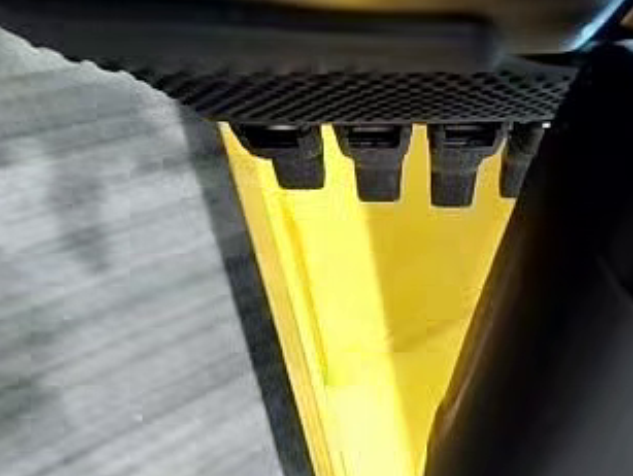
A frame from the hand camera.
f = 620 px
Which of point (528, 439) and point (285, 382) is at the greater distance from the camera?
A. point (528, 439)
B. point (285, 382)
B
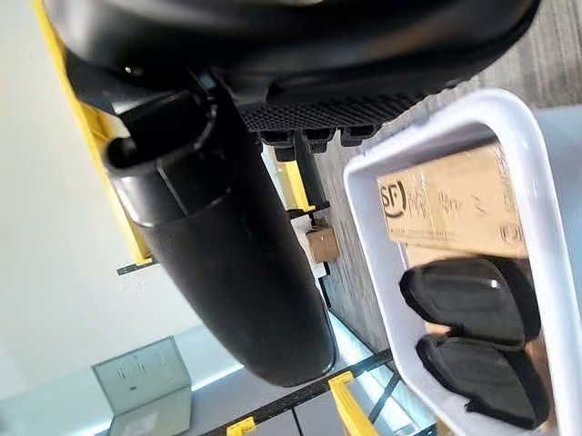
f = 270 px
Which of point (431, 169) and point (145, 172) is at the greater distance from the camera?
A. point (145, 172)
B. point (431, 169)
B
